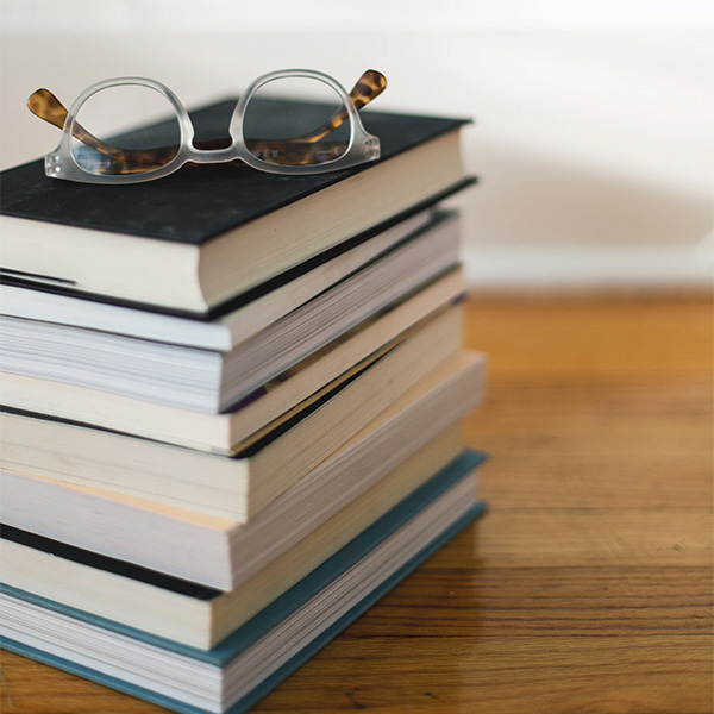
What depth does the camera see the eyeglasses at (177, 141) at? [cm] 63.2 centimeters
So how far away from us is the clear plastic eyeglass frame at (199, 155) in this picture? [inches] 24.9 inches
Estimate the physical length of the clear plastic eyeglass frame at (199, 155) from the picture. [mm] 127 millimeters
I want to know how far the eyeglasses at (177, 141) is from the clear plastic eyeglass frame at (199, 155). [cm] 1.1 centimeters
